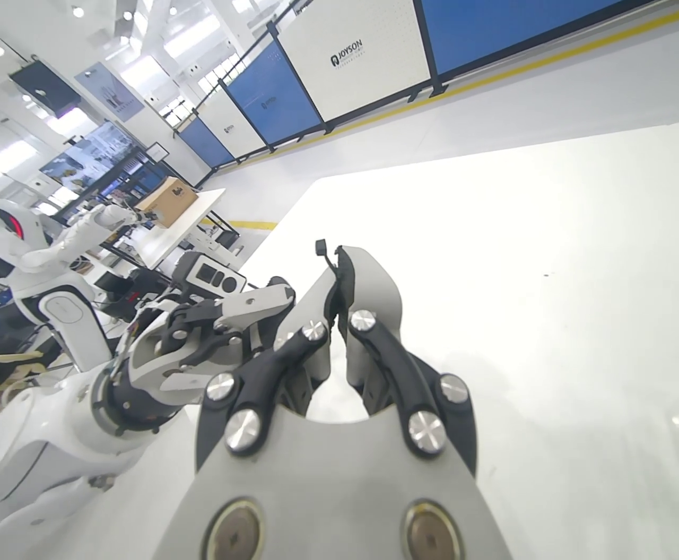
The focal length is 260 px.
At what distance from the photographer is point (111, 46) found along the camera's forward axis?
12.362 ft

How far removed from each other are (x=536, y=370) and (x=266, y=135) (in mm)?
4270

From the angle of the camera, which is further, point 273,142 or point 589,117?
point 273,142

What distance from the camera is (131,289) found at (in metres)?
2.530

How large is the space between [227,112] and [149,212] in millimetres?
3152

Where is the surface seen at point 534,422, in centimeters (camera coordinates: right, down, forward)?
(14.6, 11.8, 18.4)

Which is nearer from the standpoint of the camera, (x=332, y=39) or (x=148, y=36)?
(x=332, y=39)

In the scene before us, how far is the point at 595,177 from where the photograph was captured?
27.2cm

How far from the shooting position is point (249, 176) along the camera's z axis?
3.524 m

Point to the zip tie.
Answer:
(321, 246)

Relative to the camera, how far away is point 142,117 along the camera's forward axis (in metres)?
4.091

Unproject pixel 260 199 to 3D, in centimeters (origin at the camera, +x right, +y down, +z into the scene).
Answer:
(-95.8, -80.5, 274.8)

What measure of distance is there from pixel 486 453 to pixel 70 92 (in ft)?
18.967

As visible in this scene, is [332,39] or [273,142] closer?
[332,39]

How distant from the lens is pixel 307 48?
2.403m

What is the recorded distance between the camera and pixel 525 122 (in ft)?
4.425

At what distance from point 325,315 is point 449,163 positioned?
433mm

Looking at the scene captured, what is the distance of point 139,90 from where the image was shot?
13.606 feet
